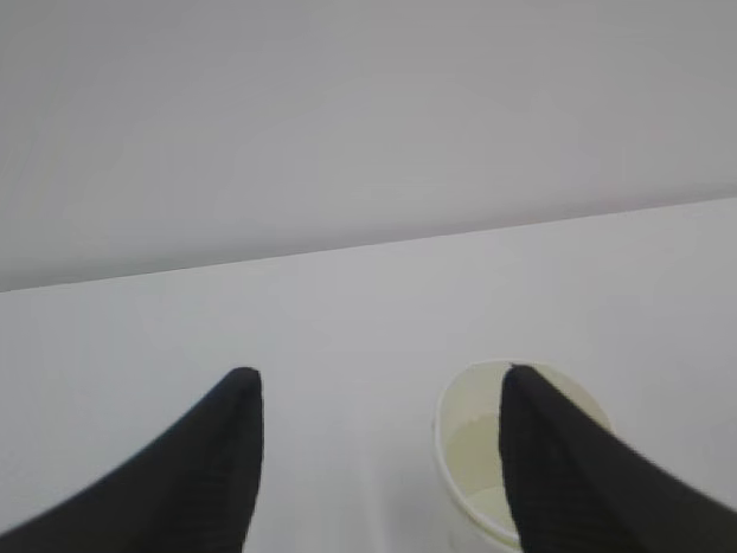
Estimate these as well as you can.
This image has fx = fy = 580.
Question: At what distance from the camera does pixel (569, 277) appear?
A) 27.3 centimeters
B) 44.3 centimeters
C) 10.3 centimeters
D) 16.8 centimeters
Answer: B) 44.3 centimeters

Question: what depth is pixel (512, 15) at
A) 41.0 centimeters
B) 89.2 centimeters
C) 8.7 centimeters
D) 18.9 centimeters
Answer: A) 41.0 centimeters

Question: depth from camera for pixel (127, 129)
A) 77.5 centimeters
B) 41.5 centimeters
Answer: B) 41.5 centimeters

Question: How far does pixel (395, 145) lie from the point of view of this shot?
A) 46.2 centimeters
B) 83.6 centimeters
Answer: A) 46.2 centimeters

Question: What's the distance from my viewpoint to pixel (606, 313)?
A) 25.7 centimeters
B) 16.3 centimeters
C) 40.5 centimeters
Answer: C) 40.5 centimeters

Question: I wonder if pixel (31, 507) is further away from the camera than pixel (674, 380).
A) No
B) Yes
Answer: A) No

